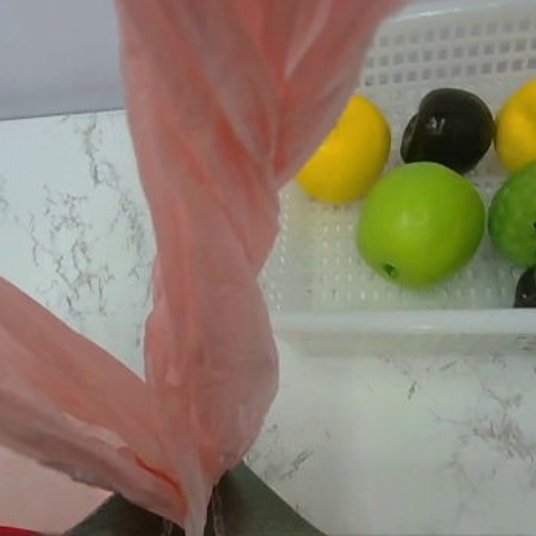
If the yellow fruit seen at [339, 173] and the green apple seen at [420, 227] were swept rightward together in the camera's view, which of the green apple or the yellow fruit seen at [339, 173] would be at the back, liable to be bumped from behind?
The yellow fruit.
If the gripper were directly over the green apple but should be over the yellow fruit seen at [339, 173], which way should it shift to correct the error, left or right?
Left.
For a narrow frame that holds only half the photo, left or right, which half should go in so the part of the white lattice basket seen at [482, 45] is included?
Right.
